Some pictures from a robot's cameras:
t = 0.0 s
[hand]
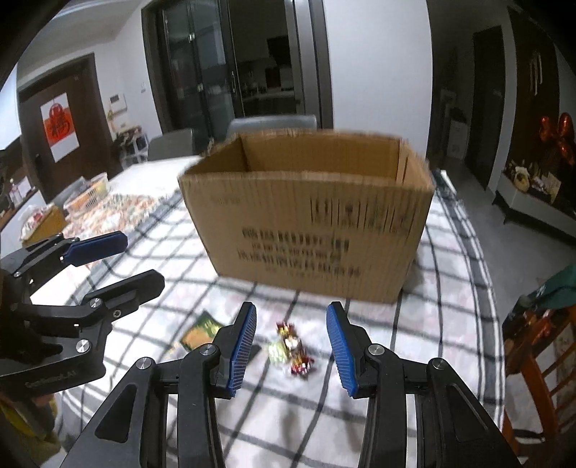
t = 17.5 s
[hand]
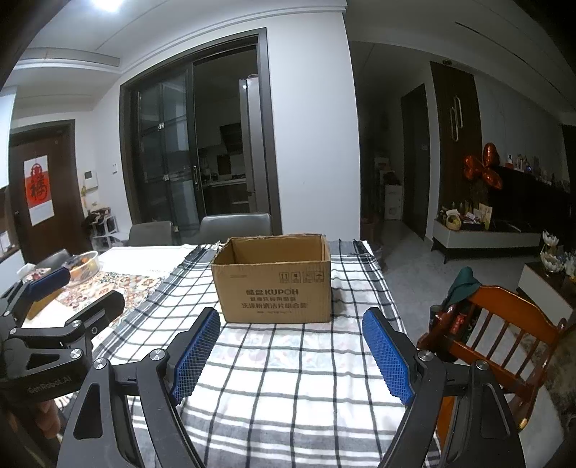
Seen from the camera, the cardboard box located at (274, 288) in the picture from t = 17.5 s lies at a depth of 17 in.
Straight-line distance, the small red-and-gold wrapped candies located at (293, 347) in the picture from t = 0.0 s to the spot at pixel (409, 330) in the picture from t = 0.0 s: 5 in.
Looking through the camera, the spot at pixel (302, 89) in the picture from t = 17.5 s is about 50 in away.
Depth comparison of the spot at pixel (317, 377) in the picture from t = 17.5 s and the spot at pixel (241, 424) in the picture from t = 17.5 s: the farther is the spot at pixel (317, 377) in the picture from t = 17.5 s.
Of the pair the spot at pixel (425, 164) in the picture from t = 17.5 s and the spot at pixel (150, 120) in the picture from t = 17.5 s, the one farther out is the spot at pixel (425, 164) in the picture from t = 17.5 s.
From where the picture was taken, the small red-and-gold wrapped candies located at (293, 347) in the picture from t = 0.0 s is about 8 in away.
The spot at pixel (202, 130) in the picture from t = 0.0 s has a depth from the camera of 65 in.
